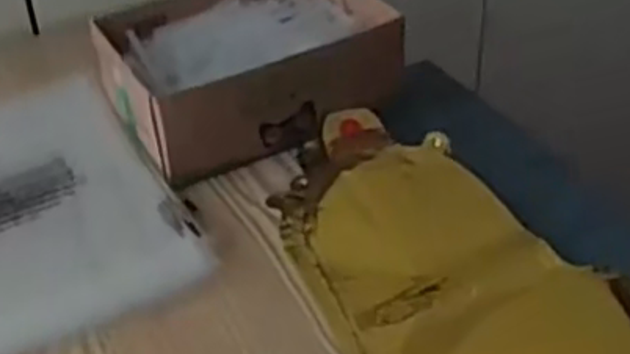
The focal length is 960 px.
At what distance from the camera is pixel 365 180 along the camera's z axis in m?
0.615

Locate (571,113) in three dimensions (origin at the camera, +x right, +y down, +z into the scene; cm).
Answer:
(18.3, -4.6, 70.6)

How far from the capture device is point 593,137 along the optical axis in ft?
2.286

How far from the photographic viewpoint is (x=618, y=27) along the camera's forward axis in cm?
67.9

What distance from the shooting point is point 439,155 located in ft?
2.041

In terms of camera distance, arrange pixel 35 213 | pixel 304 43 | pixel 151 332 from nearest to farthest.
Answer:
pixel 151 332 → pixel 35 213 → pixel 304 43

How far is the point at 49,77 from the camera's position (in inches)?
30.24

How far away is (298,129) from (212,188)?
72 millimetres

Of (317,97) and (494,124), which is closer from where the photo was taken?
(317,97)

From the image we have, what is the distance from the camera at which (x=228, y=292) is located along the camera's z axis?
544mm

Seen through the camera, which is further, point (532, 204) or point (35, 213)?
point (532, 204)

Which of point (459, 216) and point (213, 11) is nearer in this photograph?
point (459, 216)

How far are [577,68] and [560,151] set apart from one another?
6.1cm

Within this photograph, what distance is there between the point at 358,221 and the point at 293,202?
0.046 metres

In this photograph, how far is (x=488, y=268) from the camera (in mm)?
536

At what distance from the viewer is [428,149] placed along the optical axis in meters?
0.627

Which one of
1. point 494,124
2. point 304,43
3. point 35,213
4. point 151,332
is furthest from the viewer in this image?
point 494,124

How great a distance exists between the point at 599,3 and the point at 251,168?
0.270 m

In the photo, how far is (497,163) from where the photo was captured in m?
0.738

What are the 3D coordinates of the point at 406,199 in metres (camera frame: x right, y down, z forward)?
(0.056, 0.014, 0.594)

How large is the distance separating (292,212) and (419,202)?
0.257 feet

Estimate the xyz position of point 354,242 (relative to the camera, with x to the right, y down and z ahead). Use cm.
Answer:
(2.3, 3.8, 57.2)

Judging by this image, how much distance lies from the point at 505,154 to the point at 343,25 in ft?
0.531
